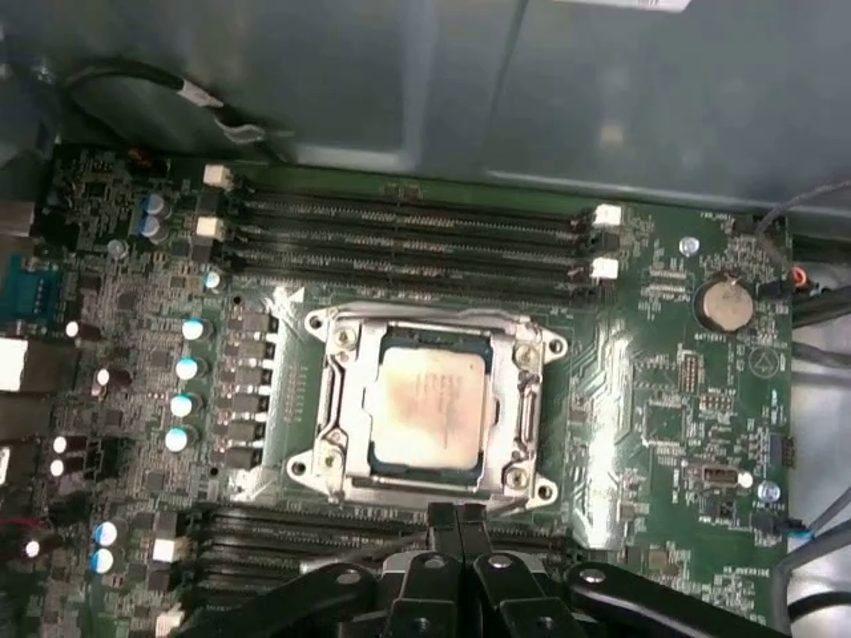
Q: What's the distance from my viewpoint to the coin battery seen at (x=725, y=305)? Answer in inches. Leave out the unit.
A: 8
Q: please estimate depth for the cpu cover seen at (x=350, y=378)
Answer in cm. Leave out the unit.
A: 20
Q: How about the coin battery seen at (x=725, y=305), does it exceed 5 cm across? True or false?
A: False
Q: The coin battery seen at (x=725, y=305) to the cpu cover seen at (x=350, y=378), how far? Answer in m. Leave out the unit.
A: 0.15
